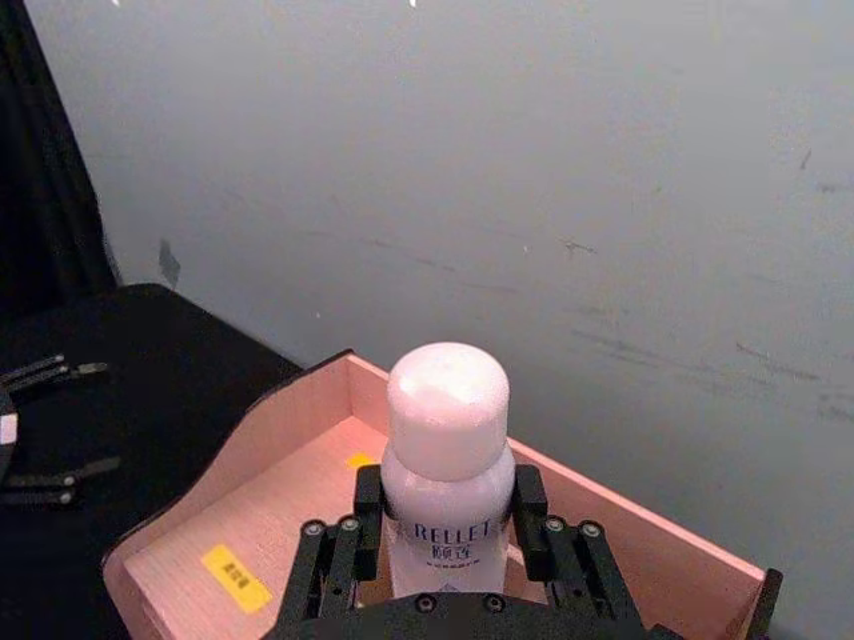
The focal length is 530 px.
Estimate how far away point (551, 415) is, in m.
0.398
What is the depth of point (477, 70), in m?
0.327
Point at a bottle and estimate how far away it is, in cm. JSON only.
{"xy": [449, 467], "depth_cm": 13.6}
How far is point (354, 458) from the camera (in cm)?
36.1
